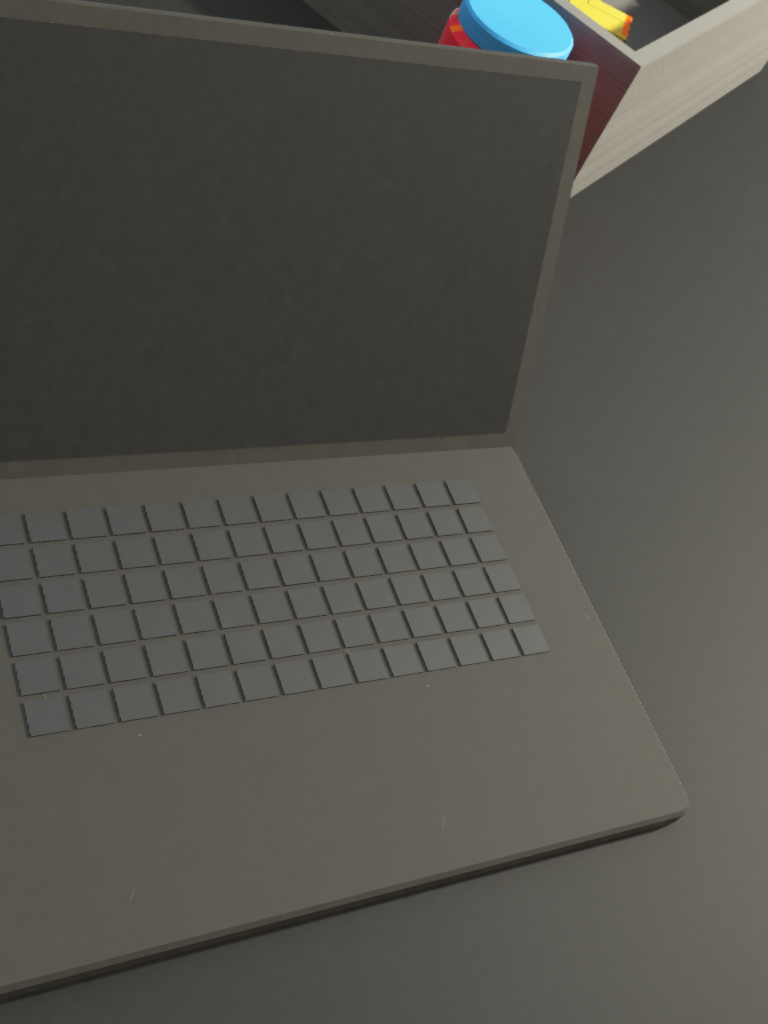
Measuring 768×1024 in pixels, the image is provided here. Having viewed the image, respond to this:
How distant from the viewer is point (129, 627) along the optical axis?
1.807ft

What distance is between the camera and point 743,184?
1.03 metres

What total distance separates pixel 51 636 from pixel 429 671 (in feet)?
0.59

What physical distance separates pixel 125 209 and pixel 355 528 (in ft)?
0.64

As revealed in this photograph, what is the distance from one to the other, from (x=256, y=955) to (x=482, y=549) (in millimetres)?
248

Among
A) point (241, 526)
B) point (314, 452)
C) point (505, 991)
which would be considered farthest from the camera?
point (314, 452)

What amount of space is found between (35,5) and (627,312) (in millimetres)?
484

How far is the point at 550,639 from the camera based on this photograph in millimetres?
636

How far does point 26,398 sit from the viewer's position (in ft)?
1.84

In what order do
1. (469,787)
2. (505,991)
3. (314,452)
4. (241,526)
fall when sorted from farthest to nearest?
(314,452)
(241,526)
(469,787)
(505,991)

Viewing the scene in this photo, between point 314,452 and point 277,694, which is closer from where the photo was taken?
point 277,694

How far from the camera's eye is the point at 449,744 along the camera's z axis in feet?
1.89

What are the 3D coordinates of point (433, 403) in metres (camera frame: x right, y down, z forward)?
(0.027, -0.059, 0.672)

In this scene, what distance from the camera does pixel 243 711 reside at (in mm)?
547

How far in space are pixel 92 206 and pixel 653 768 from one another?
37.5cm

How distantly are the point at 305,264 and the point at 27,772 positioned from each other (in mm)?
268

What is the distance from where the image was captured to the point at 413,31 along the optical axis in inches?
35.73

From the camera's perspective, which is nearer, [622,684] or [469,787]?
[469,787]

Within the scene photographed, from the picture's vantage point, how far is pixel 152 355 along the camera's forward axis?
58.1cm

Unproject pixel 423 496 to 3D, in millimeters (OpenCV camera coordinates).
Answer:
(21, -8, 663)

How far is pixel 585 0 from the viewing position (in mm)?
1024

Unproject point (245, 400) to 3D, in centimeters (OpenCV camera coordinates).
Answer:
(-6.9, -5.6, 61.6)

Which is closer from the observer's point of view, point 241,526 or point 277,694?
point 277,694
